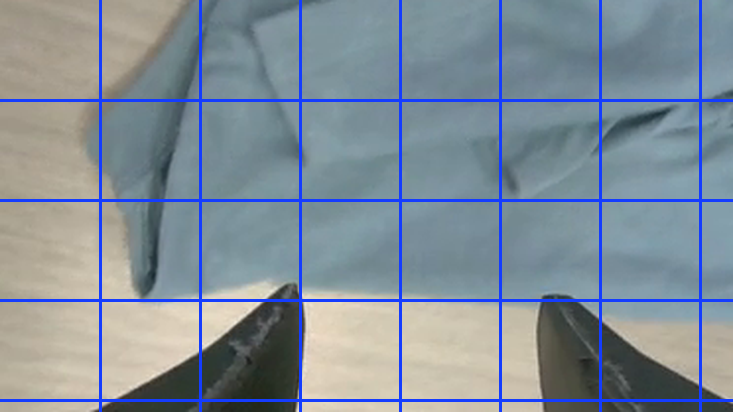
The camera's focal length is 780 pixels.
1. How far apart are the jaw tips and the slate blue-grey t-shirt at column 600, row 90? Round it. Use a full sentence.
The separation between the fingertips and the slate blue-grey t-shirt at column 600, row 90 measures 21 cm.
